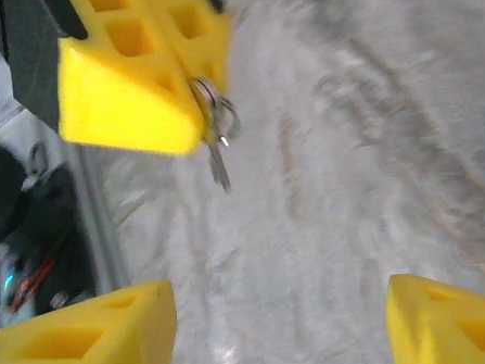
gripper line-up move for the key seen at (216, 137) = left 2 centimeters and up 2 centimeters
approach-axis distance from the gripper tips to the key seen at (216, 137) = 3 centimeters
